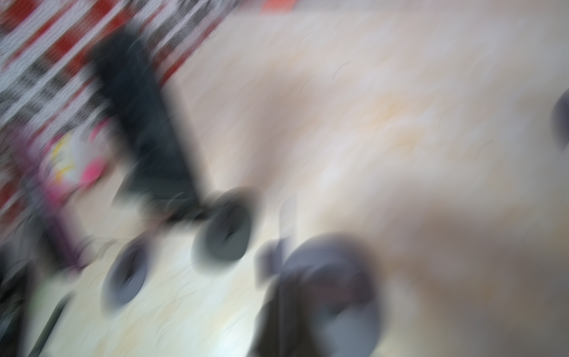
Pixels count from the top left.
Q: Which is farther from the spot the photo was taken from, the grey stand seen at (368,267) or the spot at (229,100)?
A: the spot at (229,100)
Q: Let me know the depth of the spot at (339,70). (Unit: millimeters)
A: 286 mm
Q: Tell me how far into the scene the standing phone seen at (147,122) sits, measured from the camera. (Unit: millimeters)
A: 164 mm
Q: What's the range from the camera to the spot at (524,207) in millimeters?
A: 144 mm
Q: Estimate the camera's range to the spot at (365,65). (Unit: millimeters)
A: 269 mm
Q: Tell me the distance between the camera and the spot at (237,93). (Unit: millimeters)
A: 377 mm
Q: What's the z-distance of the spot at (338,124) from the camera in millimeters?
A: 246 mm
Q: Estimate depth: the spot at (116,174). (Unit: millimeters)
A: 442 mm
